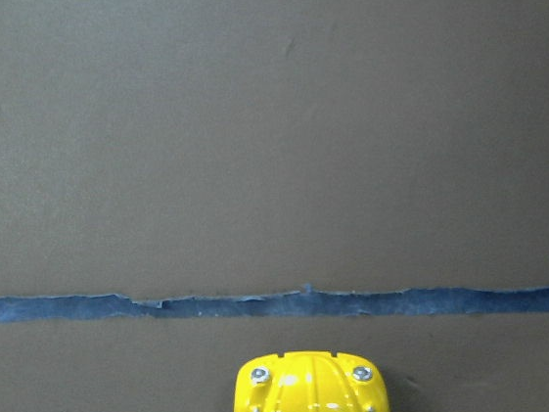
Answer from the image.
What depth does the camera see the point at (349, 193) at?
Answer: 7.1 inches
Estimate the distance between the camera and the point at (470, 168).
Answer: 7.1 inches
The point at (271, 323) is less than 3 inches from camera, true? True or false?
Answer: false
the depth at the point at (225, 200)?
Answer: 7.1 inches
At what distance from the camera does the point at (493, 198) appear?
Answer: 7.0 inches
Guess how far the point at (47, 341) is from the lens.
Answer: 6.7 inches
